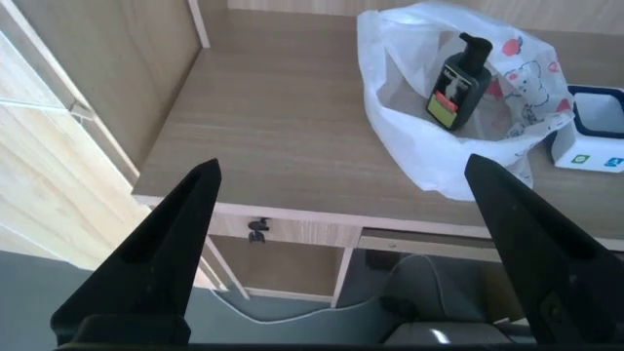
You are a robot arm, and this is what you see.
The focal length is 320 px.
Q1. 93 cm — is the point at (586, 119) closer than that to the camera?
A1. Yes

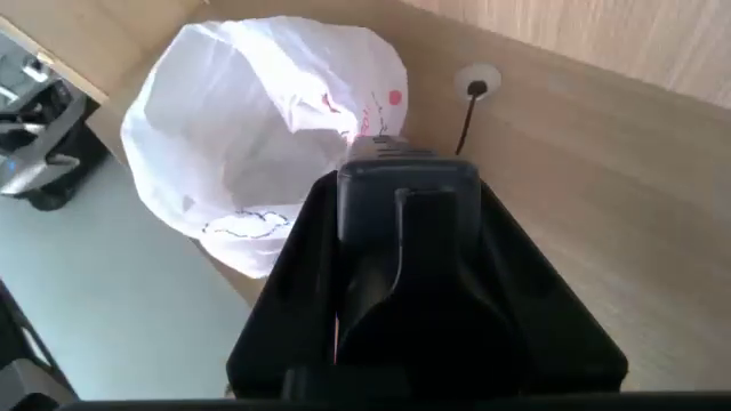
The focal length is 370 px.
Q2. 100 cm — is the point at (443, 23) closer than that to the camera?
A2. Yes

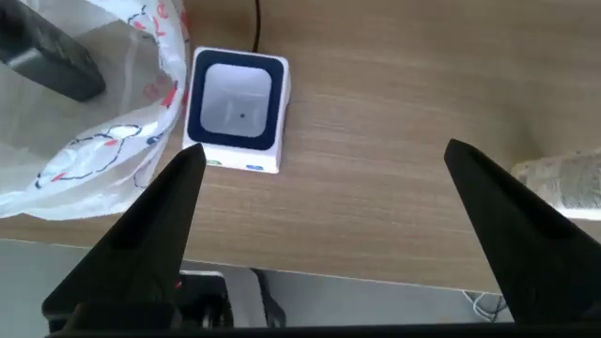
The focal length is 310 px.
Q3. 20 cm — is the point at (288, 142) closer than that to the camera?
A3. No

